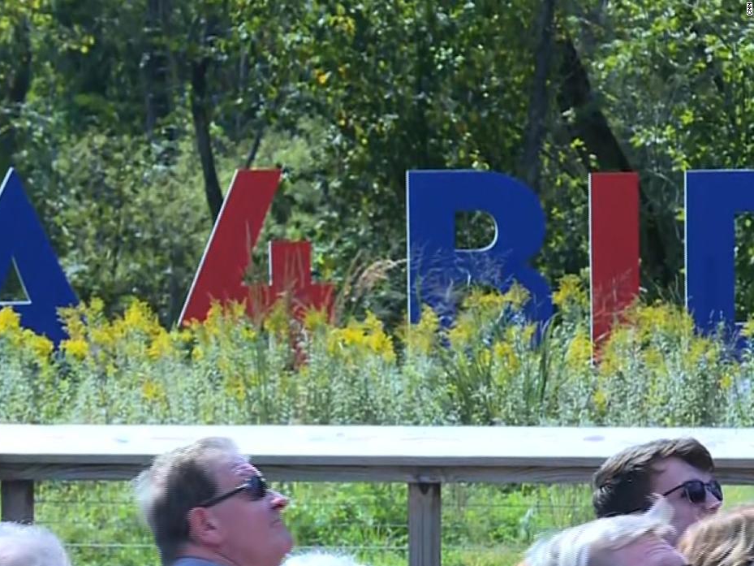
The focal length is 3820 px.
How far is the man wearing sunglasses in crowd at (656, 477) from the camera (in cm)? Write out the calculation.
Edge pixels: (592, 486), (721, 486)
True span ≈ 25.7 cm
Span in pixels = 721 - 592 = 129 px
Distance = focal length × true span / span in pixels = 3820 × 25.7 / 129 = 761.0 cm
